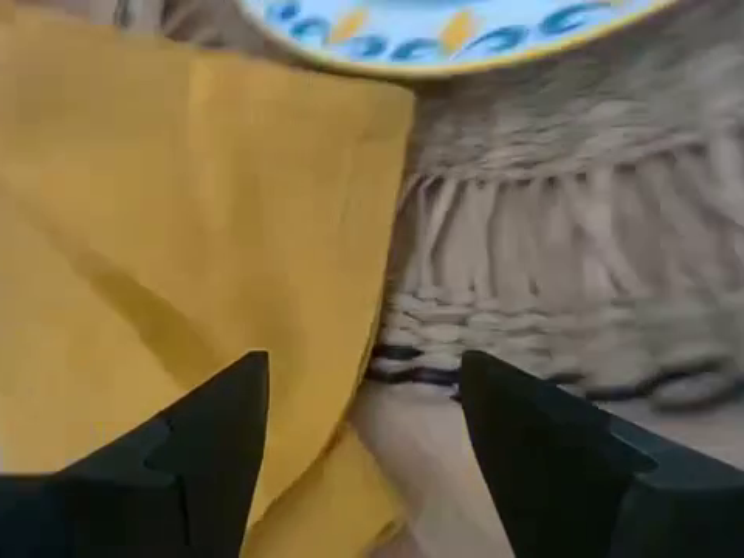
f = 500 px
Would taping a card over the right half of the image leave the yellow napkin at (169,175) mostly uncovered?
Answer: yes
Compared with the left side of the image, does the right side show more or less of the yellow napkin at (169,175)?
Answer: less
